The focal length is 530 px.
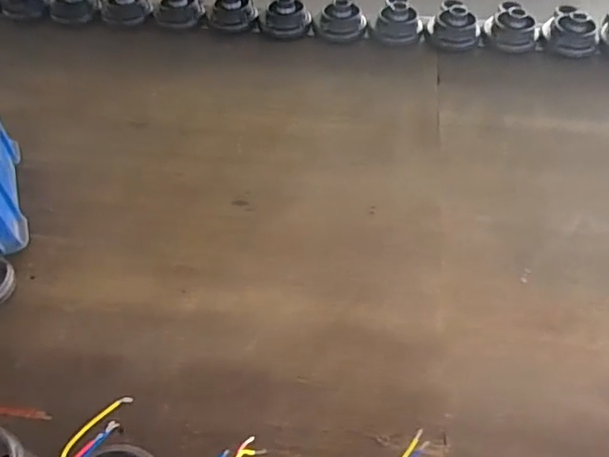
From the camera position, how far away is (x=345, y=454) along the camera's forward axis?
0.638m

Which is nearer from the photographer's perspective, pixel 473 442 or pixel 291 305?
pixel 473 442

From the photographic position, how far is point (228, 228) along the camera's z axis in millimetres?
865

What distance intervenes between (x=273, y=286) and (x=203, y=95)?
0.532m

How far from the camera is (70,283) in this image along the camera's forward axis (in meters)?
0.788

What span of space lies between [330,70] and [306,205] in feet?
1.368

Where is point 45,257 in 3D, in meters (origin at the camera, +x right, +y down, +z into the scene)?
(-0.409, 0.046, 0.843)

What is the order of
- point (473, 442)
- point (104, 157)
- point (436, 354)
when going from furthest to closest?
point (104, 157) > point (436, 354) > point (473, 442)

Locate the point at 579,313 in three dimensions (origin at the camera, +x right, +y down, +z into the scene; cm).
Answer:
(39.7, 12.2, 75.6)

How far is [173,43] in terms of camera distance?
1.270 metres

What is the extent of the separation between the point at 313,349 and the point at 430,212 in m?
0.305

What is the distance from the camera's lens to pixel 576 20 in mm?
1165

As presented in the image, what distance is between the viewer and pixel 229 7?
126.0cm

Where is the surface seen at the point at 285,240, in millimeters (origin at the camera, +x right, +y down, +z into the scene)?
(-30, 19, 855)

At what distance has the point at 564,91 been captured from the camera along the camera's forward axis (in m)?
1.124

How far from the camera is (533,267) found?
0.795 m

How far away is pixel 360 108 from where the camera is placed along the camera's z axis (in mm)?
1052

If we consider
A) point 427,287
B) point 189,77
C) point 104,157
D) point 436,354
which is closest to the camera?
point 436,354

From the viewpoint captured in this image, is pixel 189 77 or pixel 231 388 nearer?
pixel 231 388

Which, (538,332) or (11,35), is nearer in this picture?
(538,332)

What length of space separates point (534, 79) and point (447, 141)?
0.338 metres

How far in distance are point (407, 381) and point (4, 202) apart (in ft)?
2.156

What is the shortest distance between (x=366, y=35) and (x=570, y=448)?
959 millimetres
